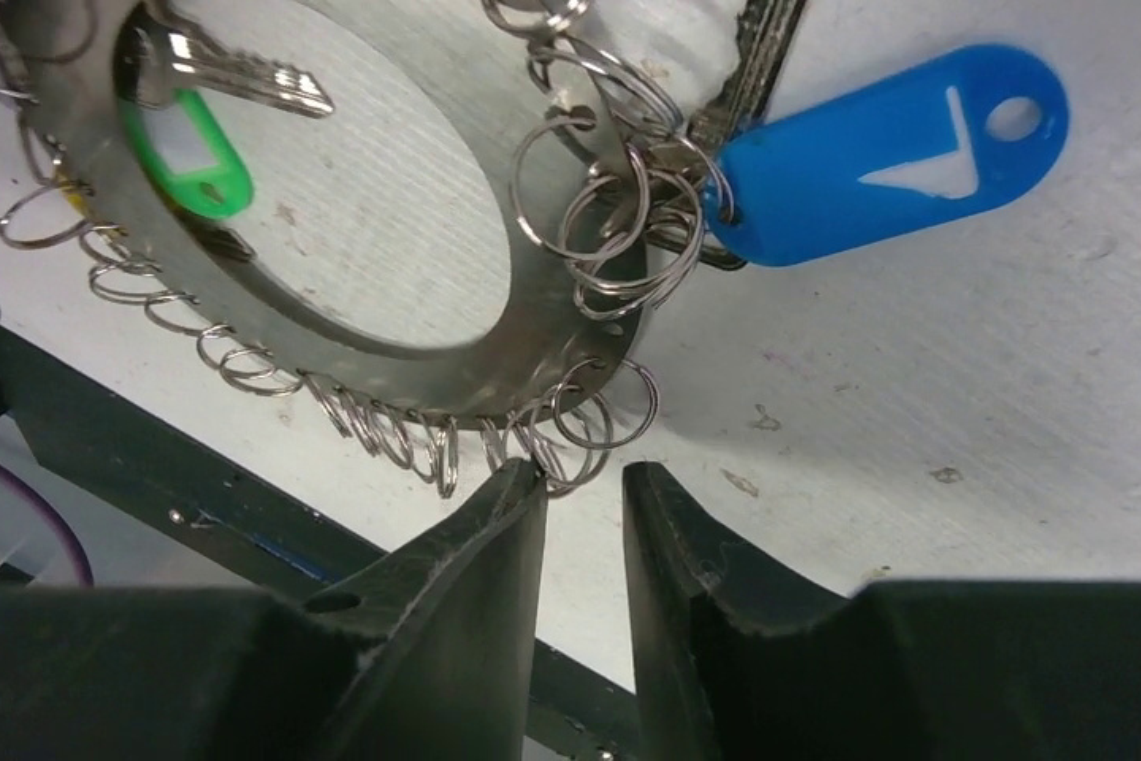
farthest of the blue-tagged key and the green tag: green tag
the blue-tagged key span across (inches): 0.9
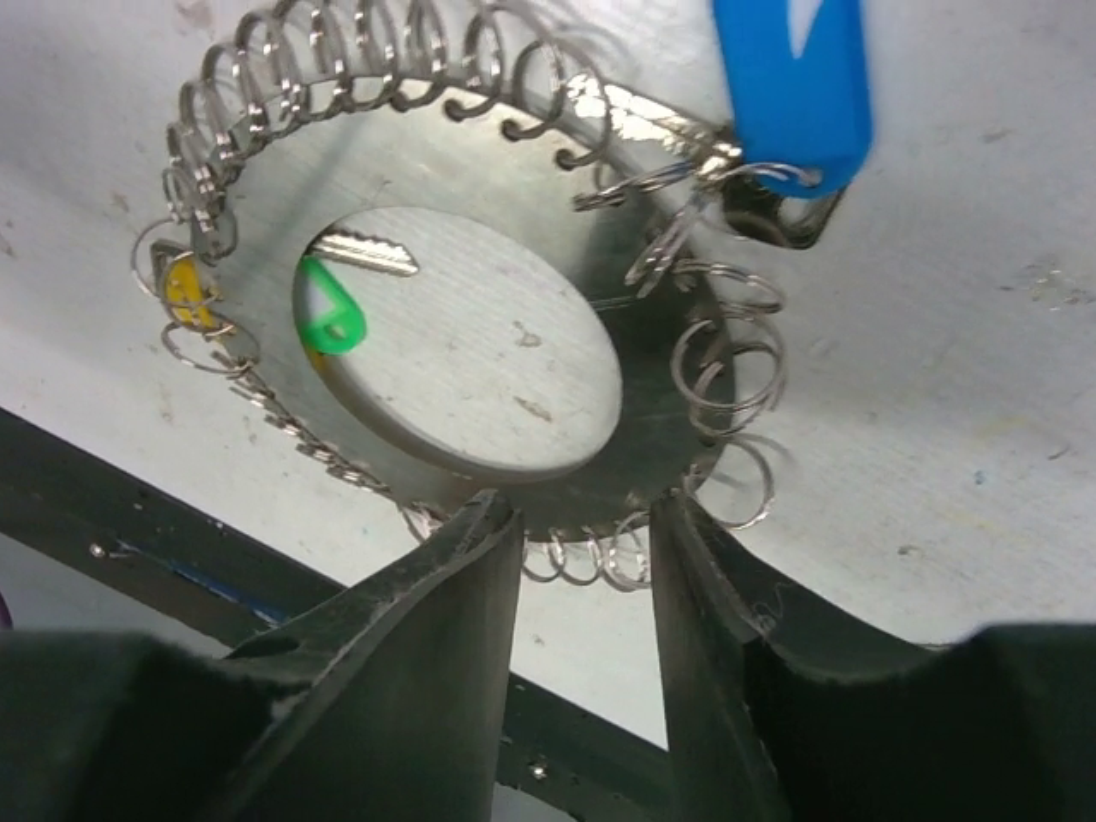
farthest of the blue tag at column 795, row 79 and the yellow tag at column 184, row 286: yellow tag
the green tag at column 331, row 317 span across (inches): 0.9
